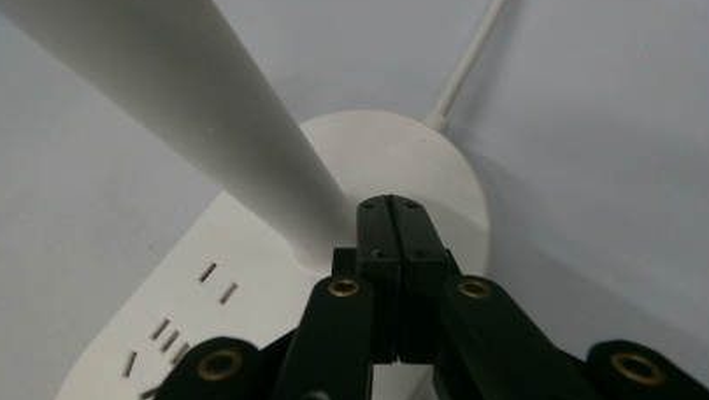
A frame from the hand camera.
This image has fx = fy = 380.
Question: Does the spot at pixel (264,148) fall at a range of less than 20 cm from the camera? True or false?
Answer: true

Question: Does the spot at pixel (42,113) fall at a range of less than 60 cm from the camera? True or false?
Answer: true

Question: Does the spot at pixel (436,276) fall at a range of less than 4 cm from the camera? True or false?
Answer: false

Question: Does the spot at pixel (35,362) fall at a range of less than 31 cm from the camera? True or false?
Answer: true

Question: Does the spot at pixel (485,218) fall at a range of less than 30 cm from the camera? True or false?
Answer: true

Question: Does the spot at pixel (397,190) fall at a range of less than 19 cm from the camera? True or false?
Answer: true

